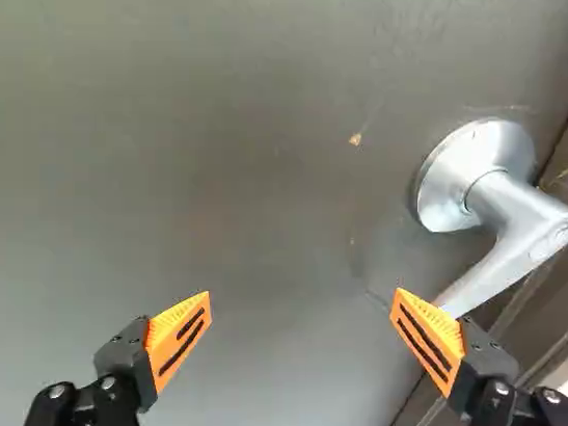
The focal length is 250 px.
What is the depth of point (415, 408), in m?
0.37
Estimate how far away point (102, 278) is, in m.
0.17
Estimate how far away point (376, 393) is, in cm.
34.5
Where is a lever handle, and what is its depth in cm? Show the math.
Pixel: (517, 215)
Opposite edges: (435, 148), (521, 279)
Size in pixels = sqrt((521 - 435)^2 + (279 - 148)^2) = 157 px
Real size ≈ 9.3 cm
Distance = focal length * real size / size in pixels = 250 * 9.3 / 157 = 14.8 cm
